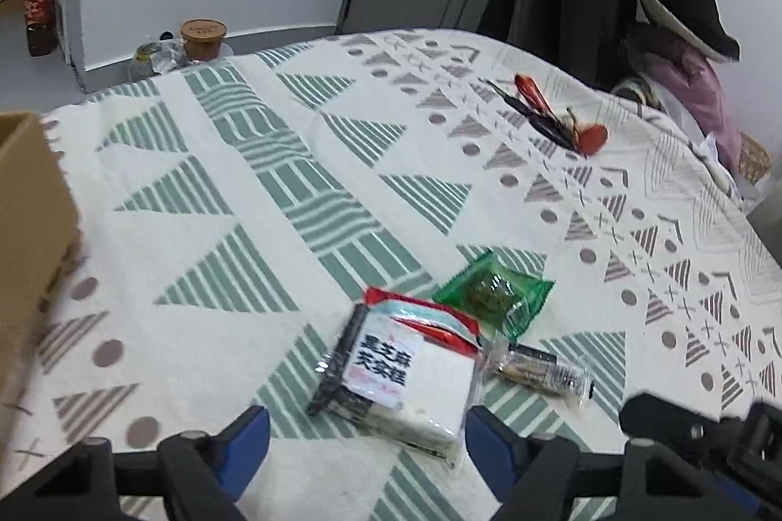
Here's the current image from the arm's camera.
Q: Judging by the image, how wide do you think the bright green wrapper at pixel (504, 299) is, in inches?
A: 1.4
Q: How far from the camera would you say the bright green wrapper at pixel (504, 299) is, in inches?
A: 9.8
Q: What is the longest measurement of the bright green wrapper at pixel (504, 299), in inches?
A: 2.1
